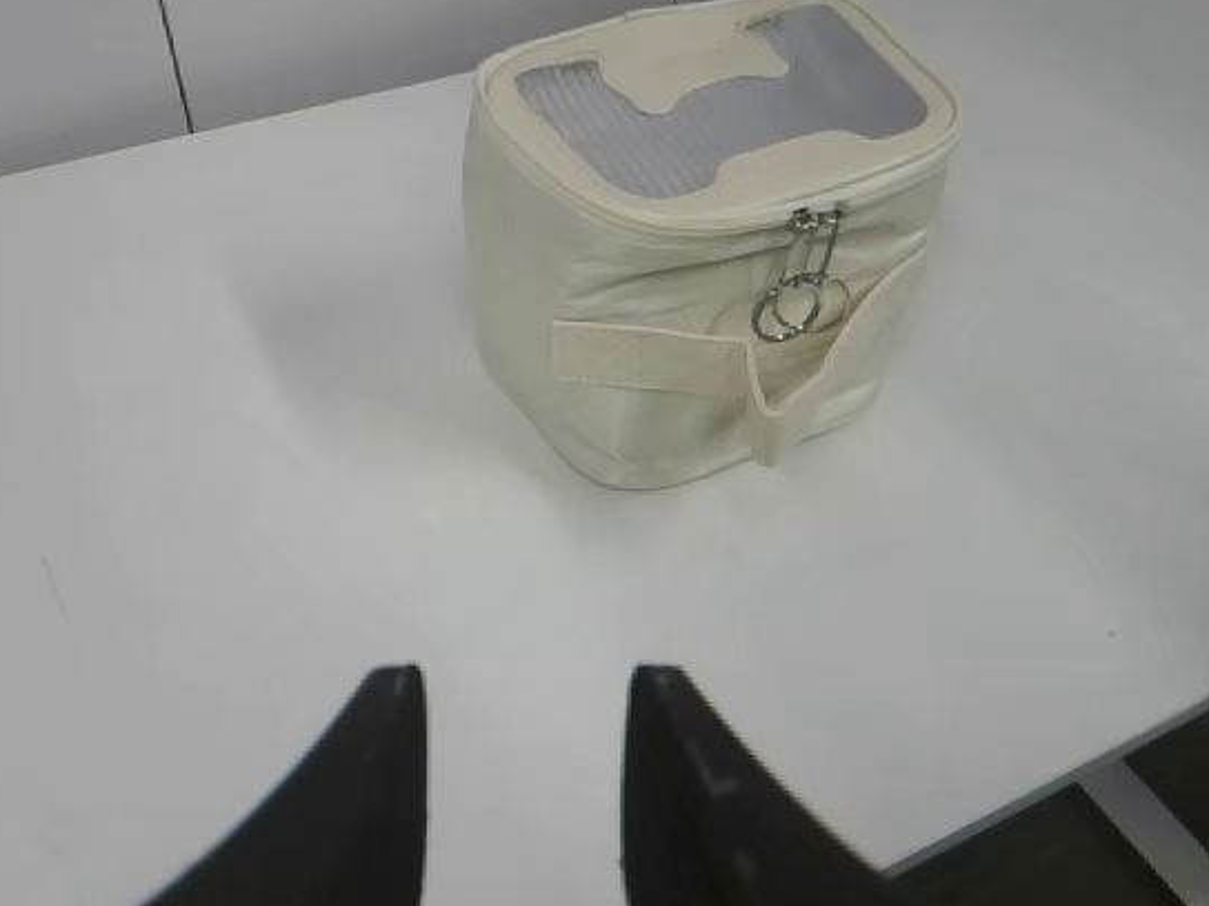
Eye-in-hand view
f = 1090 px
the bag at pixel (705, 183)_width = 18.7 centimetres
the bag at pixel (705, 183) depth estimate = 38.9 centimetres
